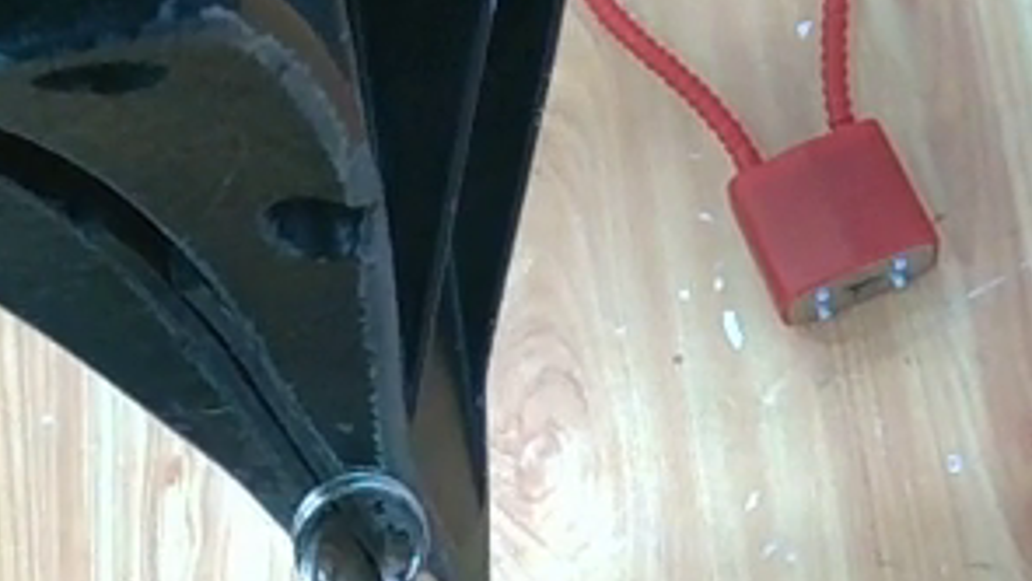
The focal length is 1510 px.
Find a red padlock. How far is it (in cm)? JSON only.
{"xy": [841, 232], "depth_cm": 30.0}
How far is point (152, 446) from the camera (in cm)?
37.2
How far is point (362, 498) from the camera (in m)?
0.151
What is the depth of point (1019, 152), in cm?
31.0
